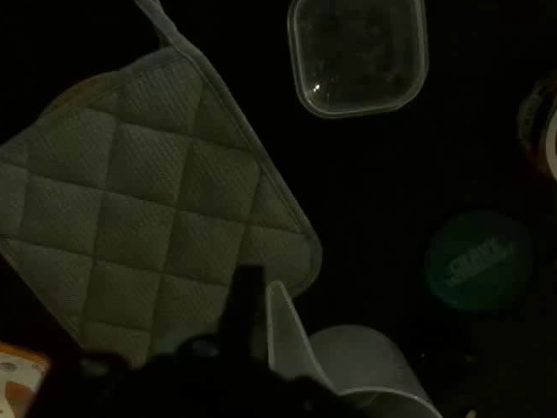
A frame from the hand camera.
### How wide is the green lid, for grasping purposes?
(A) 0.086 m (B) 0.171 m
(A)

